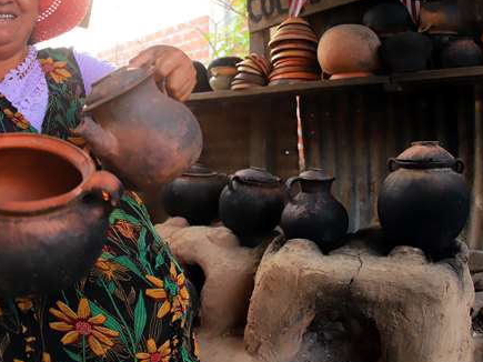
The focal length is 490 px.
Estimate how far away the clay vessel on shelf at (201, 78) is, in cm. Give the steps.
Opposite edges: (199, 61), (200, 92)
True size ≈ 29.9 cm
Size in pixels = √((200 - 199)² + (92 - 61)²) = 31 px
Depth = focal length · true size / size in pixels = 490 · 29.9 / 31 = 472.6 cm
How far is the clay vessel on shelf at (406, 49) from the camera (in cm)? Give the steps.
Opposite edges: (379, 51), (432, 51)
True size ≈ 36.0 cm
Size in pixels = 432 - 379 = 53 px
Depth = focal length · true size / size in pixels = 490 · 36.0 / 53 = 332.8 cm
